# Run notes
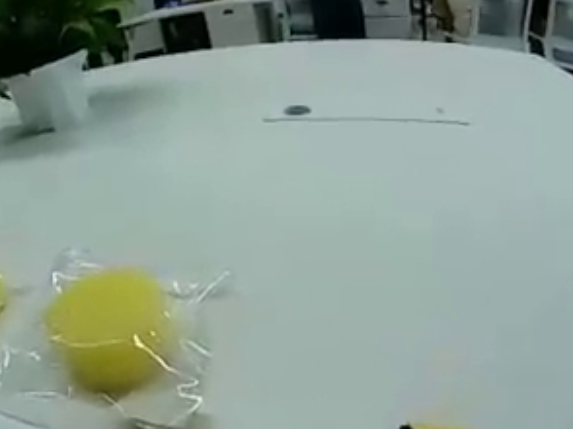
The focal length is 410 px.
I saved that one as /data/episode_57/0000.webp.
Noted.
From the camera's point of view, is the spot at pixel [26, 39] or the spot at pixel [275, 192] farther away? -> Depth comparison of the spot at pixel [275, 192] and the spot at pixel [26, 39]: the farther is the spot at pixel [26, 39].
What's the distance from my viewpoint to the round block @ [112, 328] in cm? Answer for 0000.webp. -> The distance between the camera and the round block @ [112, 328] comes out to 21.2 centimetres.
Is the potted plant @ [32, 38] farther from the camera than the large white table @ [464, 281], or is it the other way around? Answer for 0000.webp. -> Of the potted plant @ [32, 38] and the large white table @ [464, 281], the one with the larger depth is the potted plant.
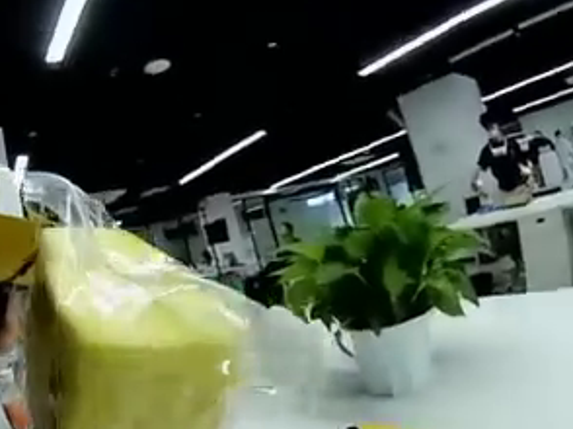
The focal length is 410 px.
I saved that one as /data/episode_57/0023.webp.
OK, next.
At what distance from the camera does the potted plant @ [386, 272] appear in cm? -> Looking through the camera, the potted plant @ [386, 272] is about 56.5 centimetres away.
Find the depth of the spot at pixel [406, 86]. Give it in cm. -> The depth of the spot at pixel [406, 86] is 534.9 centimetres.
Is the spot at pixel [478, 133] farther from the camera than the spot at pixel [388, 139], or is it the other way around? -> Seen from the camera, of the spot at pixel [478, 133] and the spot at pixel [388, 139] the further one is the spot at pixel [388, 139].
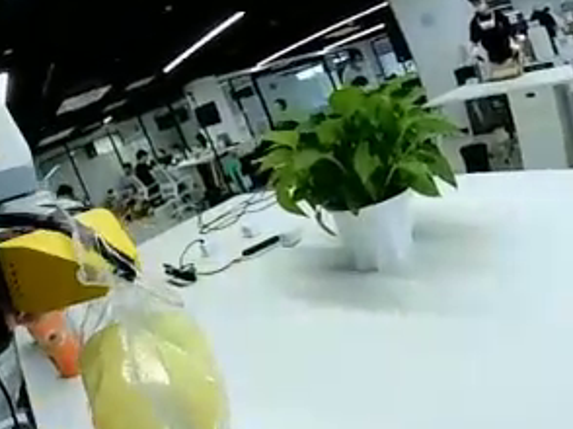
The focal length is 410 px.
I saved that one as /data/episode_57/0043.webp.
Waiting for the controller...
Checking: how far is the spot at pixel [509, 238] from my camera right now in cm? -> From the lens, the spot at pixel [509, 238] is about 70.8 centimetres away.
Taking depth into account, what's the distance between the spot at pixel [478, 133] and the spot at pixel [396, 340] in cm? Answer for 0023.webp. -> The real-world distance between the spot at pixel [478, 133] and the spot at pixel [396, 340] is approximately 512.1 centimetres.
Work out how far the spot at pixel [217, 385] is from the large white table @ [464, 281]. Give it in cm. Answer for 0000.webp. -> A straight line from the spot at pixel [217, 385] to the large white table @ [464, 281] would be 19.3 centimetres long.
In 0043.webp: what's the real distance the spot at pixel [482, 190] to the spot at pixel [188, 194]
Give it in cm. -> distance from the spot at pixel [482, 190] to the spot at pixel [188, 194] is roughly 502.4 centimetres
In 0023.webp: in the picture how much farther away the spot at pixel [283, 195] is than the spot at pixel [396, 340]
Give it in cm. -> Along the optical axis, the spot at pixel [283, 195] is offset behind the spot at pixel [396, 340] by 535.8 centimetres.
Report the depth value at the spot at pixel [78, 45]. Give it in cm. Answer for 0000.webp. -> The distance between the camera and the spot at pixel [78, 45] comes out to 62.8 centimetres.
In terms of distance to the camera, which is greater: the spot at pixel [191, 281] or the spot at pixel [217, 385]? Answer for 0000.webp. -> Of the two, the spot at pixel [191, 281] and the spot at pixel [217, 385], the farther is the spot at pixel [191, 281].
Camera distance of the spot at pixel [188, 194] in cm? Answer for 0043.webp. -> From where the picture was taken, the spot at pixel [188, 194] is about 564.7 centimetres away.
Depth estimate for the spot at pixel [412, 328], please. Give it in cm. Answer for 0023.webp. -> The spot at pixel [412, 328] is at a depth of 62.6 centimetres.
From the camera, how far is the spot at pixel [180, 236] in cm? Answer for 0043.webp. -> The estimated depth of the spot at pixel [180, 236] from the camera is 154.2 centimetres.
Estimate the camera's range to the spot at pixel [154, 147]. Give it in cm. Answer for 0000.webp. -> The z-distance from the camera to the spot at pixel [154, 147] is 54.6 centimetres.
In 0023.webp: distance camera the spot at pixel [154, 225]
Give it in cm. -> In camera coordinates, the spot at pixel [154, 225] has a depth of 580.8 centimetres.
